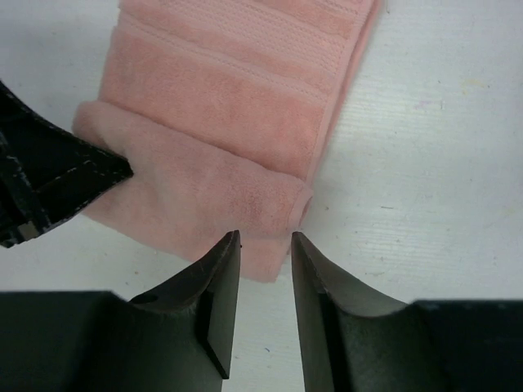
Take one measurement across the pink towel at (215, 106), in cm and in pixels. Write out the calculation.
Physical size ≈ 17.9 cm
Edges: (105, 67), (325, 145)
Size in the image = √((325 - 105)² + (145 - 67)²) = 233 px
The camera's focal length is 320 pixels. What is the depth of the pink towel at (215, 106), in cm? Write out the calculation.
Depth = focal length · physical size / size in the image = 320 · 17.9 / 233 = 24.6 cm
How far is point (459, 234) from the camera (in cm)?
25.8
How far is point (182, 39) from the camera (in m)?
0.245
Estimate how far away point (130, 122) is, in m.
0.229
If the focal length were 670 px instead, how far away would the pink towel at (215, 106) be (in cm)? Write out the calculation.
Depth = focal length · physical size / size in the image = 670 · 17.9 / 233 = 51.5 cm
